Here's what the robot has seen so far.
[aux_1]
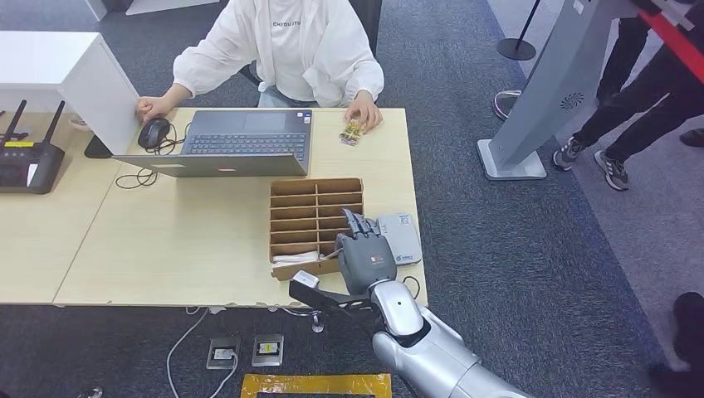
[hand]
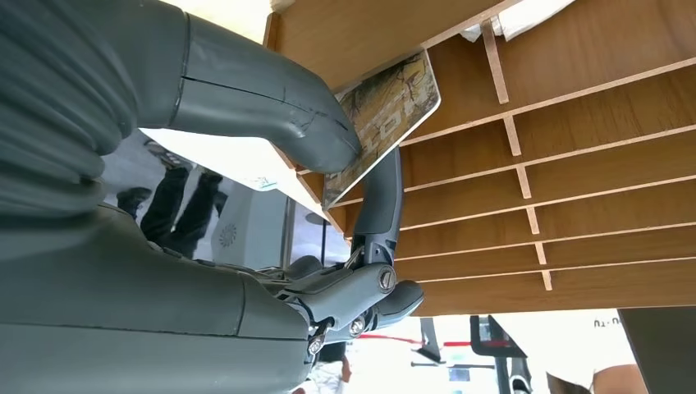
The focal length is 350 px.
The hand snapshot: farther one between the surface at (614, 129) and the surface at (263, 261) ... The surface at (263, 261).
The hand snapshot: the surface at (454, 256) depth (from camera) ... 20.5 centimeters.
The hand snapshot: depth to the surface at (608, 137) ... 12.8 centimeters.
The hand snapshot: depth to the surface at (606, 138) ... 12.9 centimeters.
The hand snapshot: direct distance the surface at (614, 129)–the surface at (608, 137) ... 0.4 centimeters.
